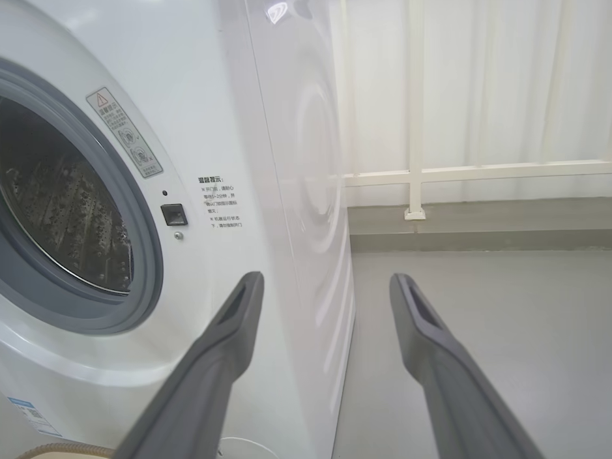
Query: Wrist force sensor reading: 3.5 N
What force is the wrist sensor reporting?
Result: 3.5 N
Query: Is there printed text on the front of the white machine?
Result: Yes, there is.
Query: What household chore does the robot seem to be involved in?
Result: Probably doing laundry
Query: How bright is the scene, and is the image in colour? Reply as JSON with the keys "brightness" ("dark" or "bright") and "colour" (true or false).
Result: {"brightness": "bright", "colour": true}
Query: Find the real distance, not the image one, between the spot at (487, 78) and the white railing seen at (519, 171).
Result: 32.5 centimeters
